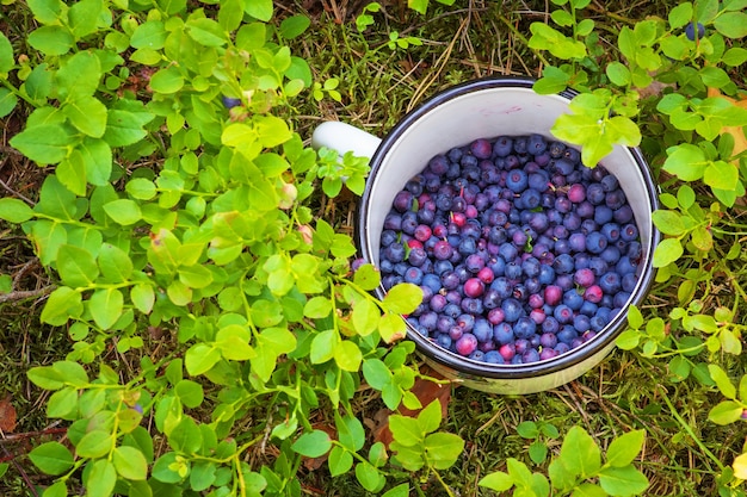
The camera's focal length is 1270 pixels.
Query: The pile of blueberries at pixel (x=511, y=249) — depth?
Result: It's about 51.2 centimeters away.
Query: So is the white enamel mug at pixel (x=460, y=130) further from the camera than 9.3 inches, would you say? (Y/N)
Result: Y
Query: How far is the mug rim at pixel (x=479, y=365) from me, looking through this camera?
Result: 46.7 centimeters, roughly.
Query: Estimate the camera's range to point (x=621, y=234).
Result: The camera is 50.9 centimeters from point (x=621, y=234).
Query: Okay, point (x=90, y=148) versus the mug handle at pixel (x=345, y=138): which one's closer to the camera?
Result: Point (x=90, y=148) is in front.
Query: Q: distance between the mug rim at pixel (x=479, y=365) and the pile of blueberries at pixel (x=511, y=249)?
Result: Around 6.4 centimeters.
